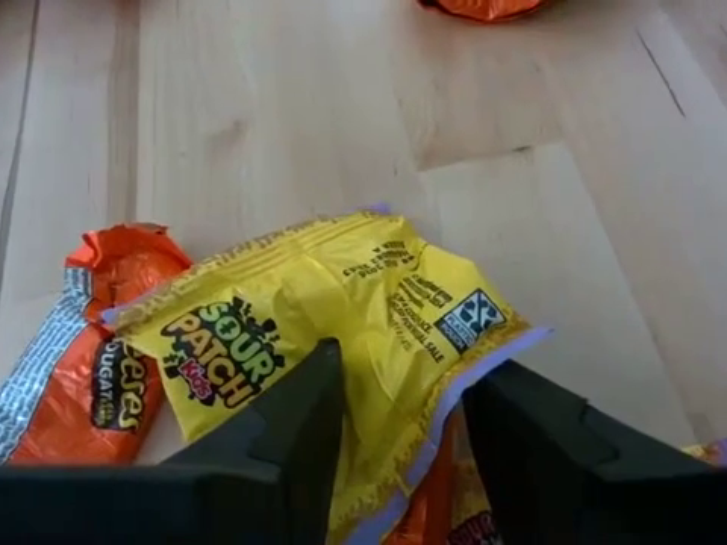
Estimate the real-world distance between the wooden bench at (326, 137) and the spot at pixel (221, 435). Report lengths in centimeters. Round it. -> Approximately 11 cm
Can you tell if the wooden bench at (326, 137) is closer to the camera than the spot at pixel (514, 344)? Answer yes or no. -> No
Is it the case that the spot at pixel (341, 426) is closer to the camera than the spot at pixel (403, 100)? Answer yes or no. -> Yes
